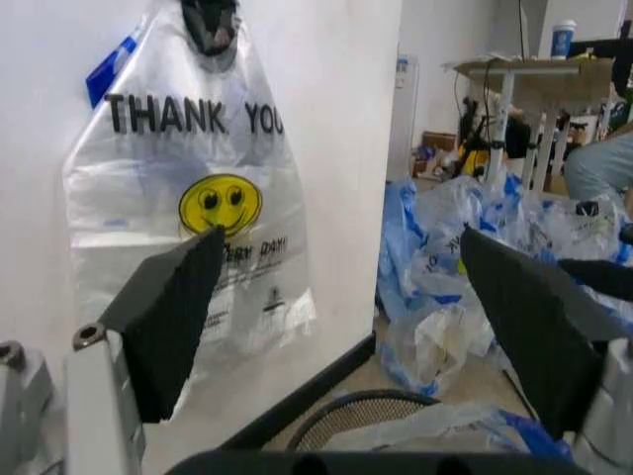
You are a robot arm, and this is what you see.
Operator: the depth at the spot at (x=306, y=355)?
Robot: 26.8 inches.
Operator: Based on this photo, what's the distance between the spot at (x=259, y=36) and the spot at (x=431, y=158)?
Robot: 148.0 inches.
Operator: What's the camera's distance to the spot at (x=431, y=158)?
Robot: 152.6 inches.
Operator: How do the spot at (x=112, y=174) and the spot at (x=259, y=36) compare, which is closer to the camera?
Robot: The spot at (x=112, y=174).
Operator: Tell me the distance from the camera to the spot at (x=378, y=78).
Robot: 28.0 inches.
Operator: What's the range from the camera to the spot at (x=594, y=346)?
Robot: 2.9 inches.
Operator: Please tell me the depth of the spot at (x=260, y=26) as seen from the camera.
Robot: 18.4 inches.
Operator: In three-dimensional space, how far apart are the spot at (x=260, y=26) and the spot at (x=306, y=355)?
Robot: 18.6 inches.
